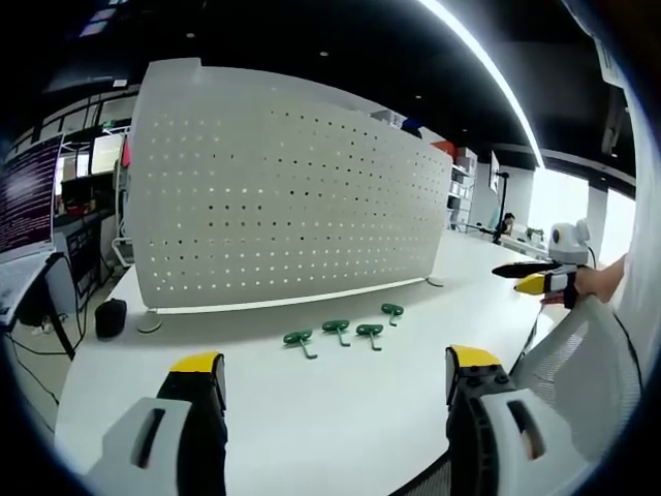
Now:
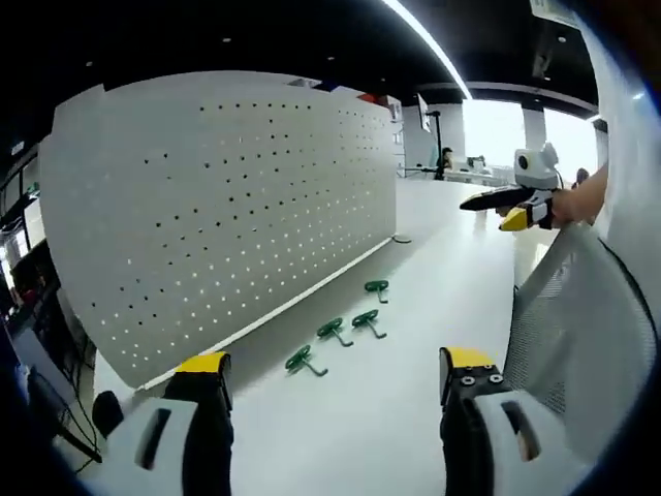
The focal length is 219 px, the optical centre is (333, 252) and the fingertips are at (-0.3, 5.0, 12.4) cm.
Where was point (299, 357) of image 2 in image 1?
[298, 338]
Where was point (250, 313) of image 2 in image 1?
[274, 291]
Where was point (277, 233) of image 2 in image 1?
[321, 233]
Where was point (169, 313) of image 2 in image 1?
[208, 261]
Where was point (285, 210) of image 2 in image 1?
[334, 217]
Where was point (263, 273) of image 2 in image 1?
[298, 262]
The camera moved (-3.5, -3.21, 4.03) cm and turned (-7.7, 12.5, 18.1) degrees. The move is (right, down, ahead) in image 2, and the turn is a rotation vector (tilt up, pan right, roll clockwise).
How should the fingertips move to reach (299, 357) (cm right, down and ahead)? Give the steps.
Match in image 1: (298, 338)
Lens distortion: too large to triangulate
Estimated depth ~ 25.7 cm
Right of the camera ~ -4.5 cm
Down from the camera ~ 13.5 cm
Offset = (right, down, depth) - fingertips = (-4.5, 13.5, 25.7) - (-0.3, 5.0, 12.4) = (-4.2, 8.5, 13.3) cm
Would closing now pinch that exact spot? no
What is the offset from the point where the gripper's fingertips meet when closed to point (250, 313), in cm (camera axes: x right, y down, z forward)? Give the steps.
Match in image 1: (274, 291)
Lens distortion: too large to triangulate
Estimated depth ~ 31.9 cm
Right of the camera ~ -13.2 cm
Down from the camera ~ 9.6 cm
Offset = (right, down, depth) - fingertips = (-13.2, 9.6, 31.9) - (-0.3, 5.0, 12.4) = (-12.9, 4.6, 19.5) cm
Would closing now pinch that exact spot? no
